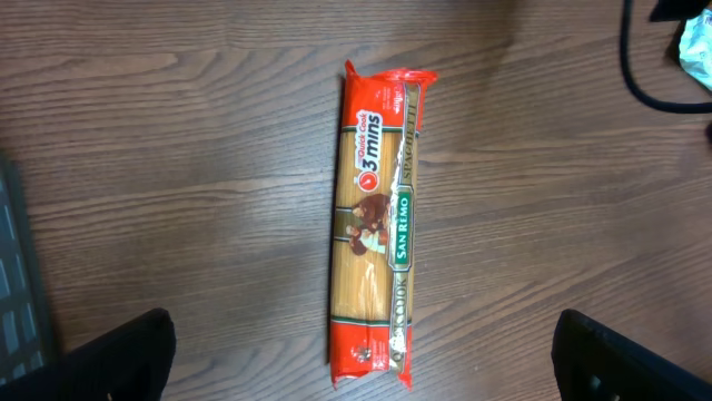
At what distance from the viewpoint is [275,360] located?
35.2cm

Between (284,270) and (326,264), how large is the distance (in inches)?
1.65

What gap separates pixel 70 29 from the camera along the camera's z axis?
30.9 centimetres

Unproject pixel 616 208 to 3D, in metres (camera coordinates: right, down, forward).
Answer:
(0.328, 0.009, 0.452)

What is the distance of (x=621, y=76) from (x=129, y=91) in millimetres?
558

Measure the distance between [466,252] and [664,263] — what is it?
0.962 feet

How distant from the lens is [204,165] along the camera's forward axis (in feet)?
1.10

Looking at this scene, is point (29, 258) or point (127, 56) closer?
point (29, 258)

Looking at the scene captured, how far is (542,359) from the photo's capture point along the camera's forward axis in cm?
42.5

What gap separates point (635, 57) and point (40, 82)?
0.65 m

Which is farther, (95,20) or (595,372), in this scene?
(95,20)

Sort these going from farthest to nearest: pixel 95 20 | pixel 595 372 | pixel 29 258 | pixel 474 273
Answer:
pixel 474 273 > pixel 95 20 > pixel 29 258 > pixel 595 372

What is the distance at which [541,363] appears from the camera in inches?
16.73

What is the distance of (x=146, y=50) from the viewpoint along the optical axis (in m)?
0.32

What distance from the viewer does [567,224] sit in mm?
434

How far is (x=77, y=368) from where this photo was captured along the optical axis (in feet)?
0.22

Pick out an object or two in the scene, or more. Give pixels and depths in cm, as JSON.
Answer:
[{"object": "san remo spaghetti pack", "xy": [376, 223], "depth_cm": 33.5}]

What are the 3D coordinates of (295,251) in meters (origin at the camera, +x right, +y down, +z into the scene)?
(-0.061, 0.049, 0.356)
